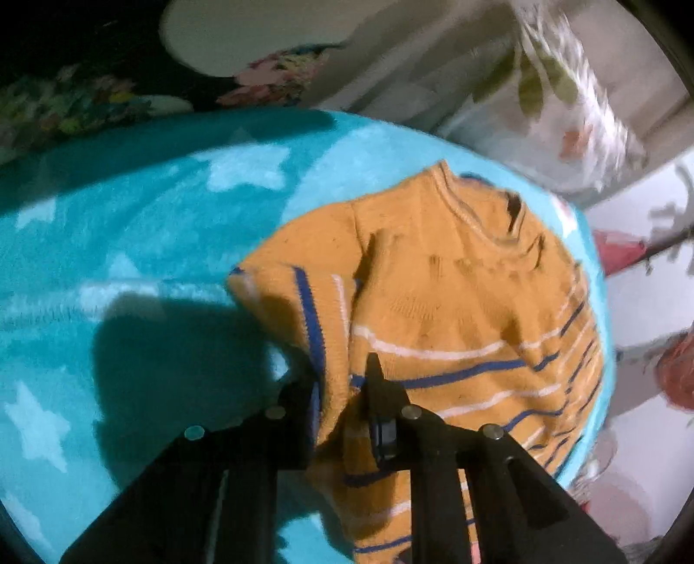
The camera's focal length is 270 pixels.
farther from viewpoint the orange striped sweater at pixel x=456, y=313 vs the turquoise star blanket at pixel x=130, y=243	the orange striped sweater
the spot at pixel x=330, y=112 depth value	188 millimeters
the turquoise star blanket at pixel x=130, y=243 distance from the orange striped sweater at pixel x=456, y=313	197 millimeters
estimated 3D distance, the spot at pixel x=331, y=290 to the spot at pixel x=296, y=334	24 millimeters
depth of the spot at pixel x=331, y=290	114 millimeters
